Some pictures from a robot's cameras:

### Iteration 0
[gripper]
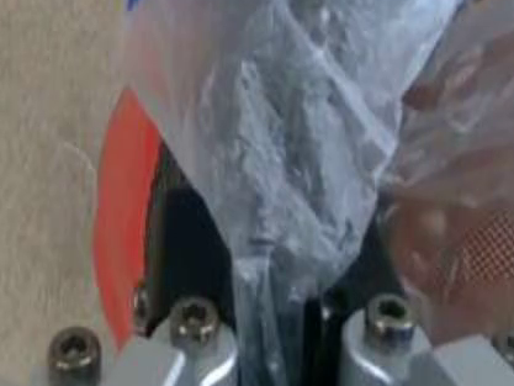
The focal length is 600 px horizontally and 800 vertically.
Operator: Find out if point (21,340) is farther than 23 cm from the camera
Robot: yes
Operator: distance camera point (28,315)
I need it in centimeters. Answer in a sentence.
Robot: Seen from the camera, point (28,315) lies at a depth of 39.0 cm.
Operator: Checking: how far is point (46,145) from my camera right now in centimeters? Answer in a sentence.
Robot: The camera is separated from point (46,145) by 39.4 cm.

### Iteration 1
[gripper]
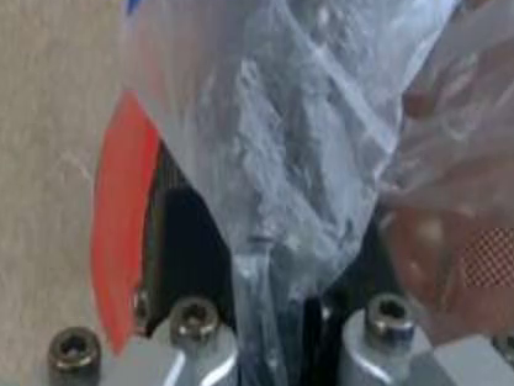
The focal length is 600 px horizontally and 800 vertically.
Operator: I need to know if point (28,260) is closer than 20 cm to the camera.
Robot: no
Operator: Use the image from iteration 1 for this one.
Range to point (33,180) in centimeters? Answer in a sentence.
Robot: Point (33,180) lies at roughly 39.5 cm from the camera.

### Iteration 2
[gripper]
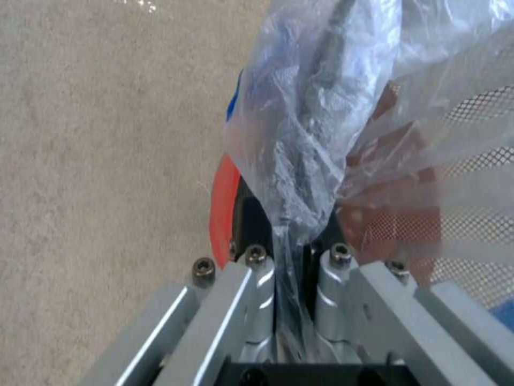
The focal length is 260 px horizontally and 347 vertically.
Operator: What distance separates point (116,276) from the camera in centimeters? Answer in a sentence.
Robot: Along the camera's viewing axis, point (116,276) is 39.3 cm out.
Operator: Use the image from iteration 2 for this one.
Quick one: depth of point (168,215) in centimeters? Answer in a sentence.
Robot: The camera is separated from point (168,215) by 41.7 cm.
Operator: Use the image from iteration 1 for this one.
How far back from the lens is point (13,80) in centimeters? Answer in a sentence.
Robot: The camera's distance to point (13,80) comes out to 39.0 cm.
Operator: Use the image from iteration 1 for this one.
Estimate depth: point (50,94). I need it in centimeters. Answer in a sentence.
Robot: Seen from the camera, point (50,94) lies at a depth of 39.8 cm.
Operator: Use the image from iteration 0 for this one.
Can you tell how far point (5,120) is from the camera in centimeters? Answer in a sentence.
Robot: Looking through the camera, point (5,120) is about 38.5 cm away.
